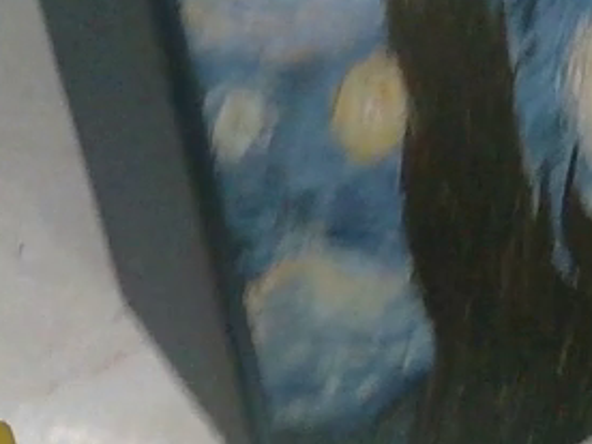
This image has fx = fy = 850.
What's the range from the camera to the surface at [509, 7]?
Estimated at 0.095 metres.
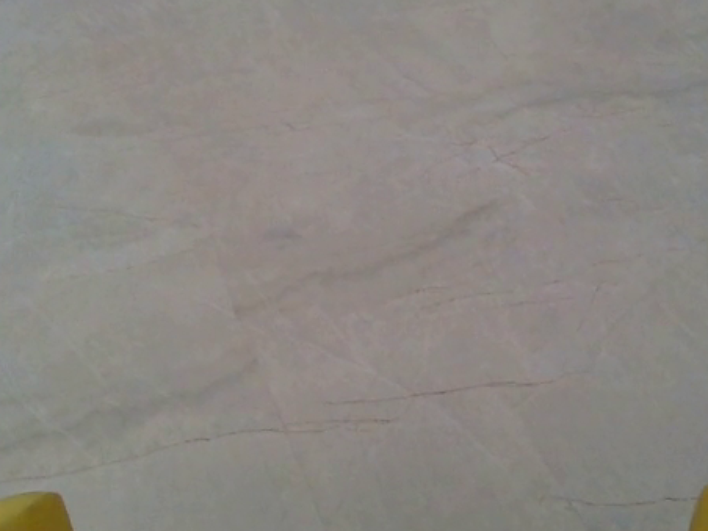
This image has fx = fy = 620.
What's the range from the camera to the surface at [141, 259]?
Estimated at 0.224 metres.
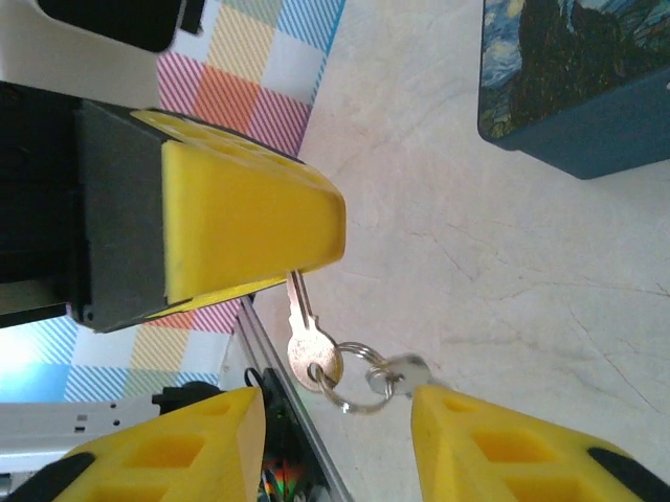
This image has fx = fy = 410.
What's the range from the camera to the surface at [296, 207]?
Estimated at 0.090 metres.
